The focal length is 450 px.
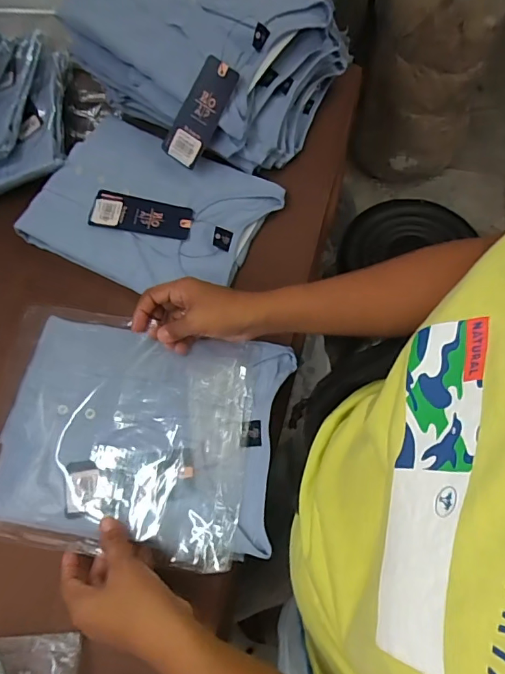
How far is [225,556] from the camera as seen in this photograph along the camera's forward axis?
39.3cm

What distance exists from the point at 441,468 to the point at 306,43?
0.588 metres

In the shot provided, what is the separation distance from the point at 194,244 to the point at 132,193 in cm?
10.7

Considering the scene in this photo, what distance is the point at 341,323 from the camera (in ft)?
1.423

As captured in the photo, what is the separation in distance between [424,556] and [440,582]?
1.2 centimetres

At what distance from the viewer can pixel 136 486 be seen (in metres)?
0.420

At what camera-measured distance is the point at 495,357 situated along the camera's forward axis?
0.675 ft

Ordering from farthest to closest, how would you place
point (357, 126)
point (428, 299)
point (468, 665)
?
point (357, 126) > point (428, 299) > point (468, 665)

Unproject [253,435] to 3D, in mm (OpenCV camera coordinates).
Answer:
(1, 97, 445)

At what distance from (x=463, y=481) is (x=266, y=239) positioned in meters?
0.485

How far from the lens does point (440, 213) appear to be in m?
1.048

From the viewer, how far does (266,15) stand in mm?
565

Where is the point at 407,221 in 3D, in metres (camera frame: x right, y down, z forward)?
(0.354, -0.265, 1.039)

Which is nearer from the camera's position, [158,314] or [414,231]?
[158,314]

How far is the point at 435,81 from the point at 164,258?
1176 millimetres

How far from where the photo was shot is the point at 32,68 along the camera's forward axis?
648 millimetres

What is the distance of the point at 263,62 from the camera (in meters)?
0.564

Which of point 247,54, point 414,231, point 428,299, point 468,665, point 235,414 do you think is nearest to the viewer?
point 468,665

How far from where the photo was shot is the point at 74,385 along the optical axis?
18.02 inches

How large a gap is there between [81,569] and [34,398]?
16.8 cm

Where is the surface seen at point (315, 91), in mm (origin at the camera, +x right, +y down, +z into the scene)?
(92, -357, 664)

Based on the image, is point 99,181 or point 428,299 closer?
point 428,299

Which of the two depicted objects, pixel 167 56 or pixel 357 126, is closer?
pixel 167 56
